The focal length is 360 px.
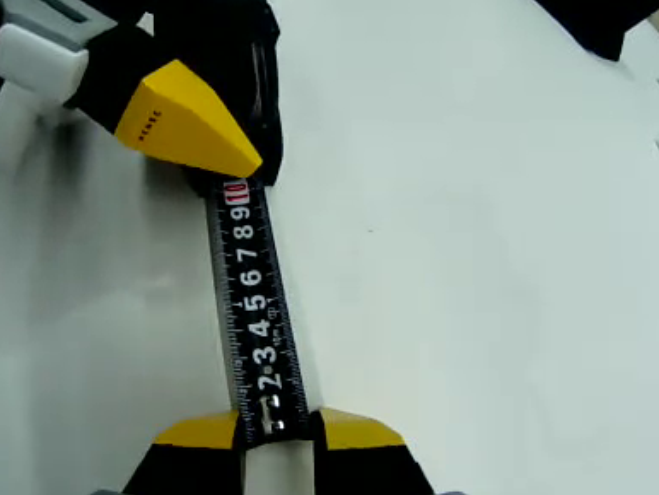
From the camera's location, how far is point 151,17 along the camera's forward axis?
21.9 cm

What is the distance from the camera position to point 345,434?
8.8 cm

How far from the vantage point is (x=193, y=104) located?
0.329ft

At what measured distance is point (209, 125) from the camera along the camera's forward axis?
0.105 meters

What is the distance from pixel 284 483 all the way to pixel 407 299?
87mm

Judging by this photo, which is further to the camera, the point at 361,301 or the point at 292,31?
the point at 292,31

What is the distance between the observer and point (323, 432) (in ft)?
0.298

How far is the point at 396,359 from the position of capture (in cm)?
13.7

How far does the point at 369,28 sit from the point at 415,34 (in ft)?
0.113

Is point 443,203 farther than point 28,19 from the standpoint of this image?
Yes

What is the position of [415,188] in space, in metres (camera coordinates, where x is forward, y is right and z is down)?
(0.170, 0.042, -0.028)

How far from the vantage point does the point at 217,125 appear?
4.21 inches

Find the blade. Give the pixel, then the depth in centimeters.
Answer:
(255,284), 12.7 centimeters

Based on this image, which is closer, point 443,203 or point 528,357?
point 528,357

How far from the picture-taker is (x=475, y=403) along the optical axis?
0.133 m

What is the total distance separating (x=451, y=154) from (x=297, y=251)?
9.9 cm

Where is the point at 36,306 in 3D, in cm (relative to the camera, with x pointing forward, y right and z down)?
(12.6, -13.3, 2.9)

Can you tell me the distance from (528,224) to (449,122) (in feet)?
0.235
